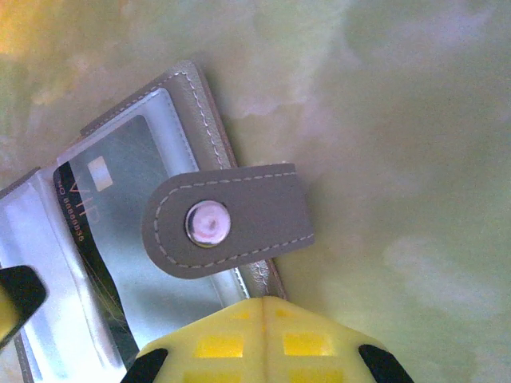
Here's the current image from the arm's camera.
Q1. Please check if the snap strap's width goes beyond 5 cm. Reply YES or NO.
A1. NO

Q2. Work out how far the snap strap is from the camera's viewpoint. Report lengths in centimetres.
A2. Looks like 6.6 cm.

